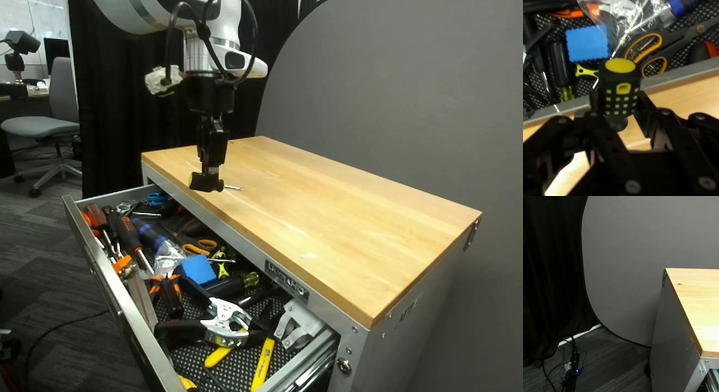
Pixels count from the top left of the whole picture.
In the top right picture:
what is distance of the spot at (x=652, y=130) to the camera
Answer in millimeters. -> 143 millimeters
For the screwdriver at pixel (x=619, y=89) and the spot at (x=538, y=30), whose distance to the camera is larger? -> the spot at (x=538, y=30)
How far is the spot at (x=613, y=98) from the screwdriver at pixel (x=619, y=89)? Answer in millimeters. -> 9 millimeters
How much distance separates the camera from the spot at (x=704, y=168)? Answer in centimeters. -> 8.0 centimeters
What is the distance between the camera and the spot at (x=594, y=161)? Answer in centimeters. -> 9.6 centimeters
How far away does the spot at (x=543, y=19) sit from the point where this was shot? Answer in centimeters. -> 30.4 centimeters
